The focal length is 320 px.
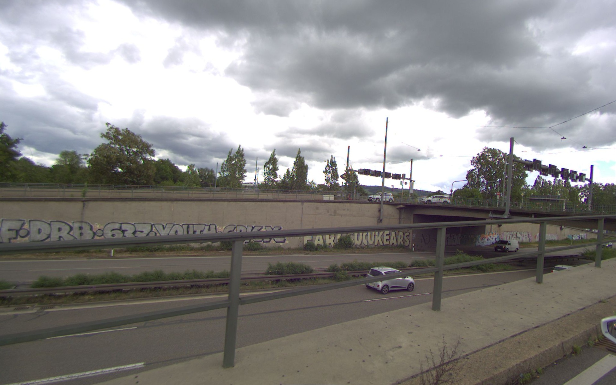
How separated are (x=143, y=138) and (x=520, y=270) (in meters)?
45.0

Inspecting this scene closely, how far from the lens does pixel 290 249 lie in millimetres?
35925

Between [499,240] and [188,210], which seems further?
[499,240]

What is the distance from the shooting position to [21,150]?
111 feet

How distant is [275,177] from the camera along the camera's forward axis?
59782mm

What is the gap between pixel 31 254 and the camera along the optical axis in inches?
938

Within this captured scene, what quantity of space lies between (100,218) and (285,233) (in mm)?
18576

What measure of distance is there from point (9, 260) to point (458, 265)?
36.5 meters

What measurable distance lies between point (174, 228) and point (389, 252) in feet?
84.1

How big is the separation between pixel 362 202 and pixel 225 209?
19444 mm

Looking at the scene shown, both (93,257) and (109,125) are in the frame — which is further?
(109,125)

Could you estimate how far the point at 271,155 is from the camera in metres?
48.8

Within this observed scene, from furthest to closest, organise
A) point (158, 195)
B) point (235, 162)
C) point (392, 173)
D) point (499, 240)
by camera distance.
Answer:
point (392, 173), point (499, 240), point (235, 162), point (158, 195)

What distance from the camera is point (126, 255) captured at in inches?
1036

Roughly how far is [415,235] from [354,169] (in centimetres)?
1614

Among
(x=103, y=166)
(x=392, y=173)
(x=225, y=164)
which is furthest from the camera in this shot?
(x=392, y=173)

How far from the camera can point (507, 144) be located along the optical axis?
1415 inches

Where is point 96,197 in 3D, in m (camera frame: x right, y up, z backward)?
(-18.95, -0.24, -27.93)

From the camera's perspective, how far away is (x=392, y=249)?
142 ft

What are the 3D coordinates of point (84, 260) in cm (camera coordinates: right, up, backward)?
(-1686, -474, -2363)

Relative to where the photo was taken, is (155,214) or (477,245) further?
(477,245)

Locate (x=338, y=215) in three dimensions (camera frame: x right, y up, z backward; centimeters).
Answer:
(375, -260, -4195)

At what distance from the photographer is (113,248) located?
92.9 ft
